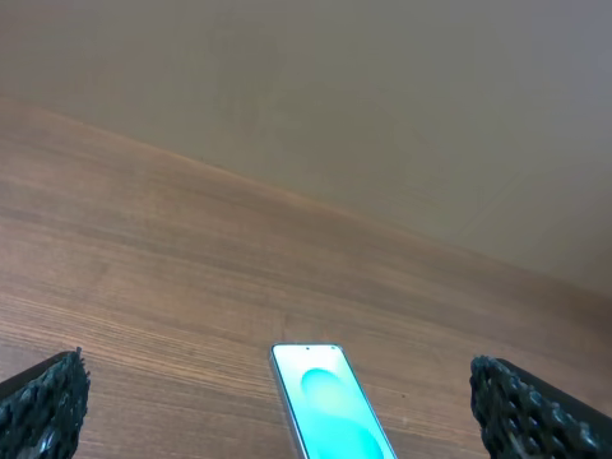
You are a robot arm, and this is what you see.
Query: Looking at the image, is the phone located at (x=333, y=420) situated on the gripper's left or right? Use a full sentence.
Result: Measured against the claw, the phone located at (x=333, y=420) lies right.
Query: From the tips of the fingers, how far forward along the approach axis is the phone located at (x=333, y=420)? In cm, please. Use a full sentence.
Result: Looking down the gripper's axis, the fingertips are behind the phone located at (x=333, y=420) by 13.7 cm.
